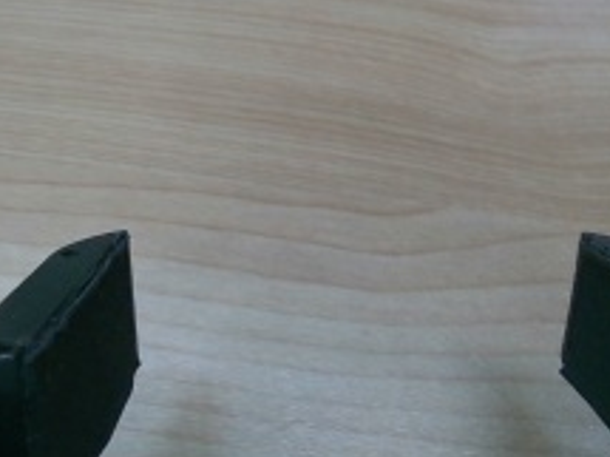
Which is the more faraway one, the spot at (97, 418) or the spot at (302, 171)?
The spot at (302, 171) lies farther out.
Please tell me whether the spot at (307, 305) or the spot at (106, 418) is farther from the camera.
I think the spot at (307, 305).
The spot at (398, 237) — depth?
13.5 centimetres.
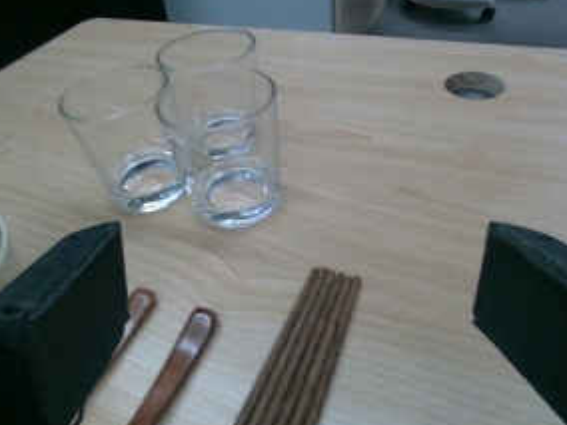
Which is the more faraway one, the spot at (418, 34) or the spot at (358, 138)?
The spot at (418, 34) lies farther out.
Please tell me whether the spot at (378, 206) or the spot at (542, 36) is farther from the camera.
I think the spot at (542, 36).
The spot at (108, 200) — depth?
33.1 centimetres.
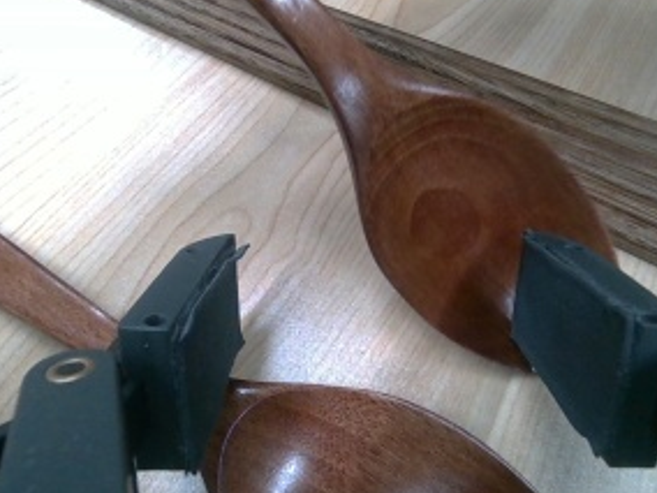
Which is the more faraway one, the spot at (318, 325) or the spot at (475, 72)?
The spot at (475, 72) lies farther out.
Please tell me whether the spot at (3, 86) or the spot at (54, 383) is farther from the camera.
I think the spot at (3, 86).
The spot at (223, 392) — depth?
8.3 centimetres.
